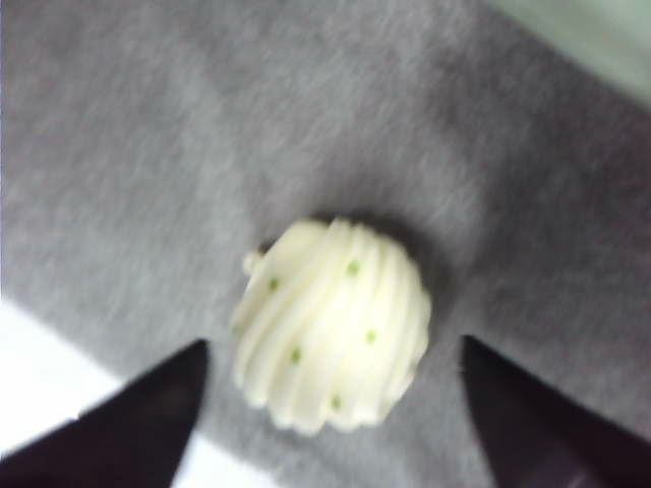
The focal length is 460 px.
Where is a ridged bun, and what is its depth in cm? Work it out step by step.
Position in the image: (331, 326)
Edge pixels: (304, 434), (355, 223)
Apparent span = √((355 − 304)² + (434 − 223)²) = 217 px
Physical span ≈ 5.4 cm
Distance = focal length × physical span ÷ apparent span = 460 × 5.4 ÷ 217 = 11.4 cm
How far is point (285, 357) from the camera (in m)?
0.11
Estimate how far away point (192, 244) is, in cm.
14.2
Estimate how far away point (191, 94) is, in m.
0.14
